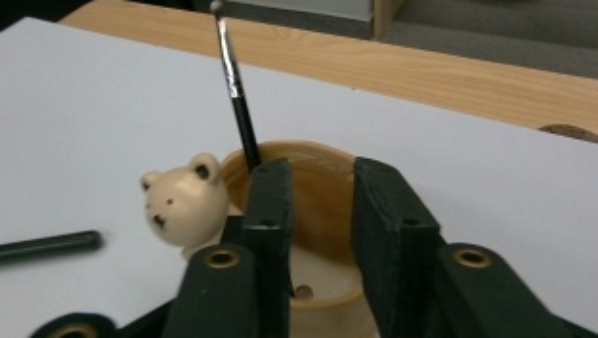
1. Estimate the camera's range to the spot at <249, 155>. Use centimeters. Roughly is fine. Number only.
16
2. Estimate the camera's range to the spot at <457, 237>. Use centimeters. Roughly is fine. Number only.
22
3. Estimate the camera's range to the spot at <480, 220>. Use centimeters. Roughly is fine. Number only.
23
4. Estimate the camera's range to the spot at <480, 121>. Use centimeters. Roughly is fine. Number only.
27
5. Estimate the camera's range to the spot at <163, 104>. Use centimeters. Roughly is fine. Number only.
32
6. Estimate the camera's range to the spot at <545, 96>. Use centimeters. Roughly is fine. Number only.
32
